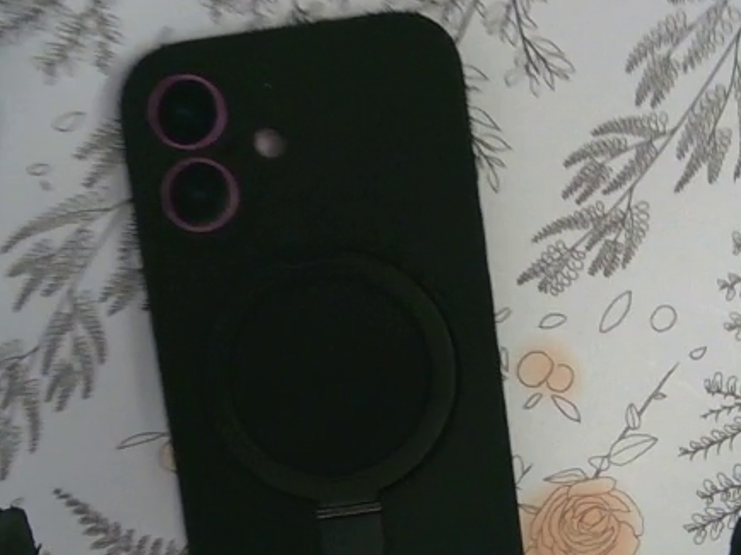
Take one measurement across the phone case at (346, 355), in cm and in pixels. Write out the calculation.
Real size ≈ 7.5 cm
Opposite edges: (162, 380), (494, 336)
Size in the image = √((494 - 162)² + (380 - 336)²) = 335 px
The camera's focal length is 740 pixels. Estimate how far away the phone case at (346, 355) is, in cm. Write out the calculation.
Depth = focal length · real size / size in the image = 740 · 7.5 / 335 = 16.6 cm
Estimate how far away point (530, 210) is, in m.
0.171
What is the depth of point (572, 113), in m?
0.169
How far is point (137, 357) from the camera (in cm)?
17.4
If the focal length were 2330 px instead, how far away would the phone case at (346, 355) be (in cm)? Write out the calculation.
Depth = focal length · real size / size in the image = 2330 · 7.5 / 335 = 52.2 cm
